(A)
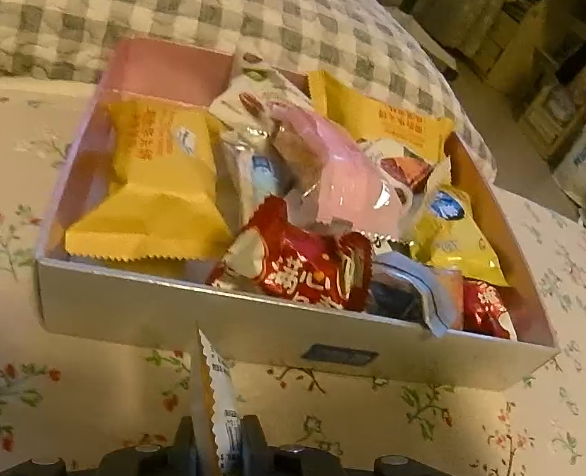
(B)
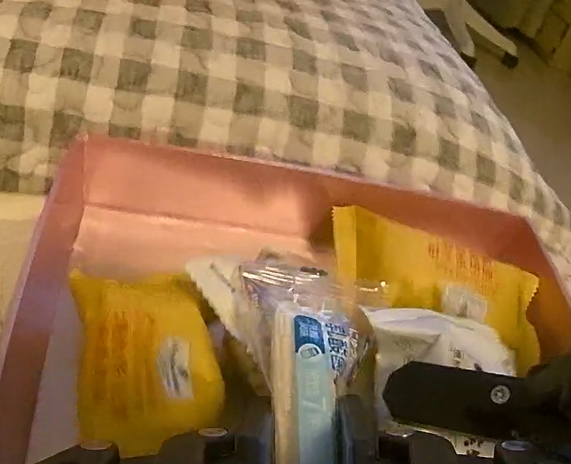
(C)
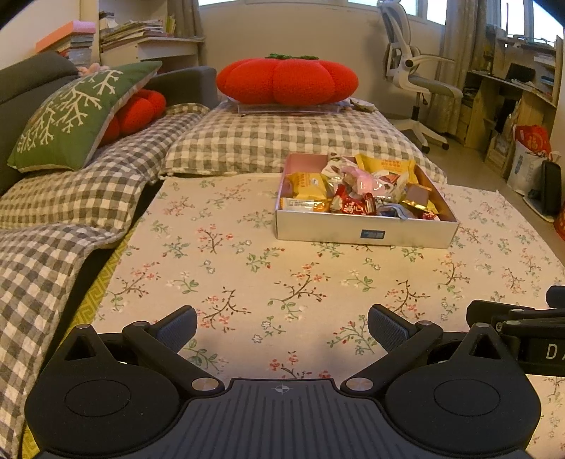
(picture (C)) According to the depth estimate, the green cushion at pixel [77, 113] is 377 millimeters from the camera.
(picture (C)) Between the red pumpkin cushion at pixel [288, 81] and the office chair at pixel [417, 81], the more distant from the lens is the office chair.
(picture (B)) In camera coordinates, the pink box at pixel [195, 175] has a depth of 259 millimeters.
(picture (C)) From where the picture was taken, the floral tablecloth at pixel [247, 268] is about 305 millimeters away.
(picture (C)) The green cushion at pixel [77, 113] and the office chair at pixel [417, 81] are 1692 millimeters apart.
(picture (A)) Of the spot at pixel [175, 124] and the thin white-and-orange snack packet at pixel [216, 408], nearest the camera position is the thin white-and-orange snack packet at pixel [216, 408].
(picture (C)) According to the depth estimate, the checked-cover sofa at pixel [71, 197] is 337 millimeters from the camera.
